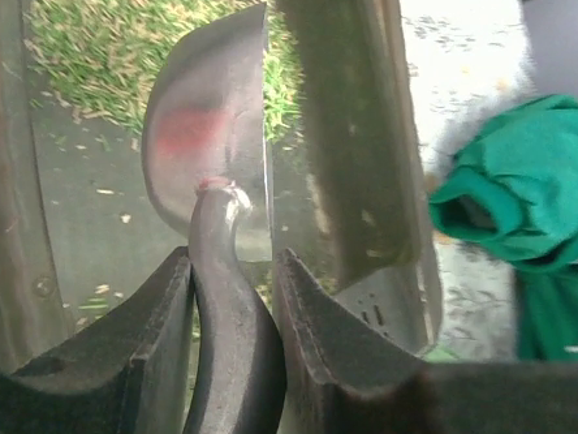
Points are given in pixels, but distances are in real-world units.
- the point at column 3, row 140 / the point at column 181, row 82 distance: 3.3 inches
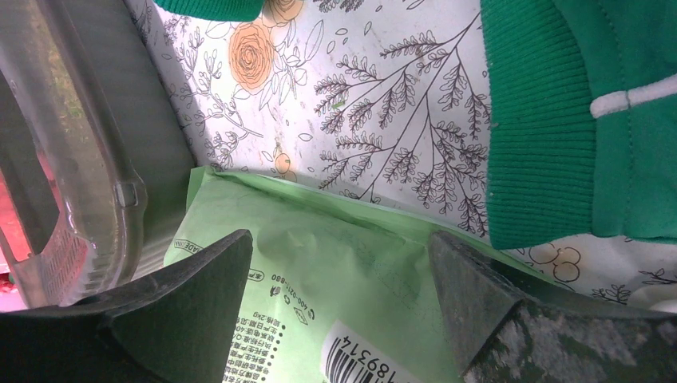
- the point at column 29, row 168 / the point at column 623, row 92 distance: 19.5 inches
